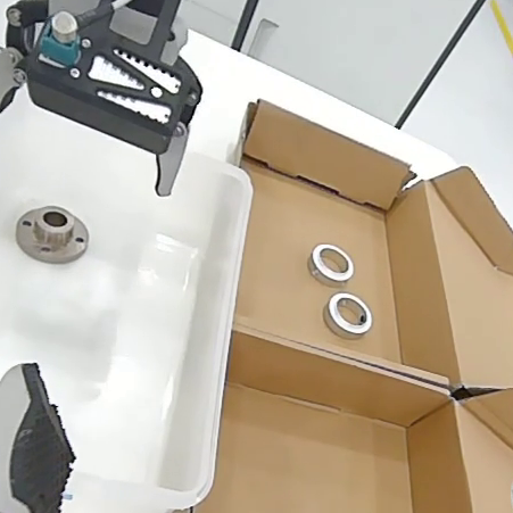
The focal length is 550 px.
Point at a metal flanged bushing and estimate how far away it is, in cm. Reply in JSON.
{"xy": [50, 234], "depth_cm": 43.7}
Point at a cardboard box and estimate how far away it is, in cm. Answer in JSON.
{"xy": [342, 460], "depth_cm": 47.1}
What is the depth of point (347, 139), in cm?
64.6
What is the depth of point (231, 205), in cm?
47.1
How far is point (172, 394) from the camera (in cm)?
42.9
